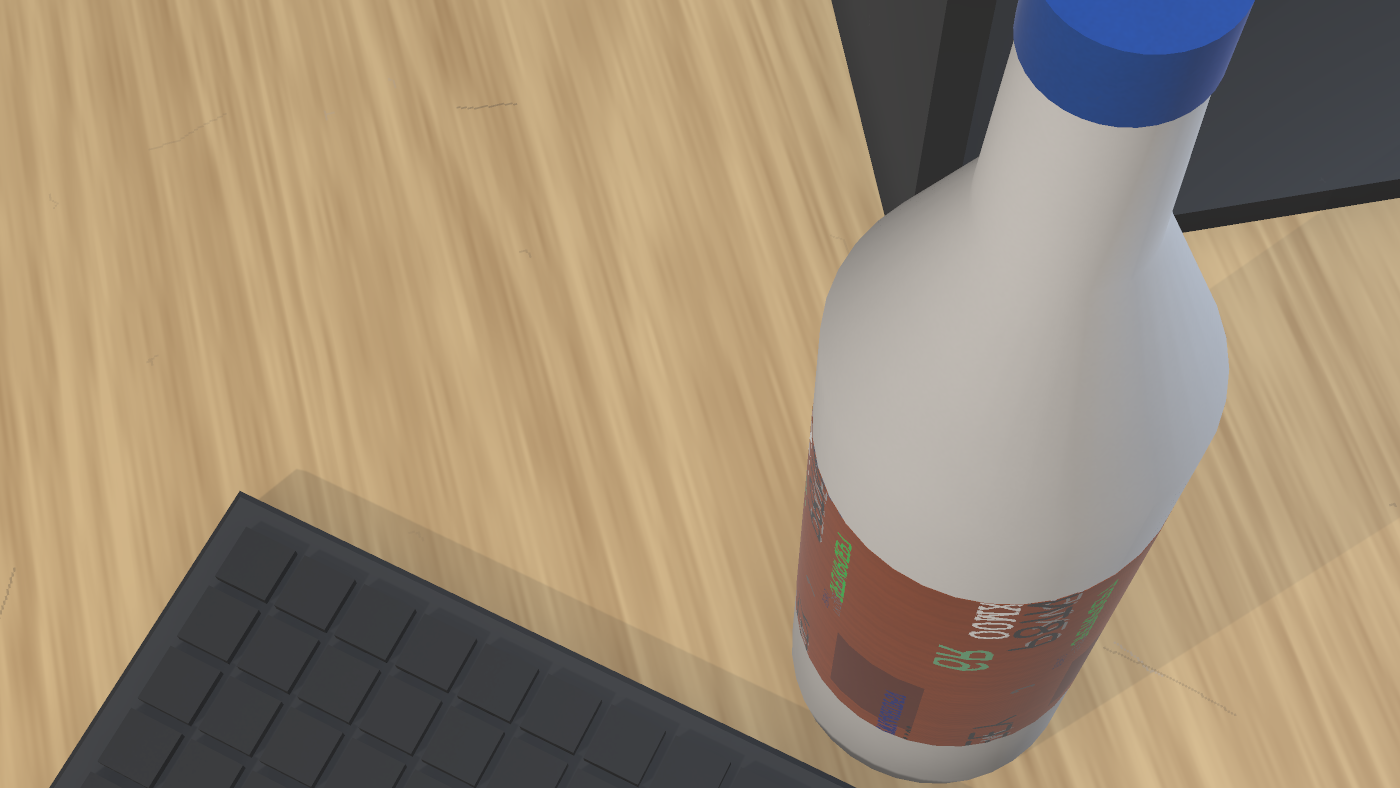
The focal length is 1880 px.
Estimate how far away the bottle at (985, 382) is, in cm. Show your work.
Real size ≈ 7.4 cm
Opposite edges: (817, 367), (1224, 404)
Size in pixels = √((1224 - 817)² + (404 - 367)²) = 409 px
Depth = focal length · real size / size in pixels = 1880 · 7.4 / 409 = 34.0 cm
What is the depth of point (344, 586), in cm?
51.2
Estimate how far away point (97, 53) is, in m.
0.608
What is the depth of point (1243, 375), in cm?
55.2
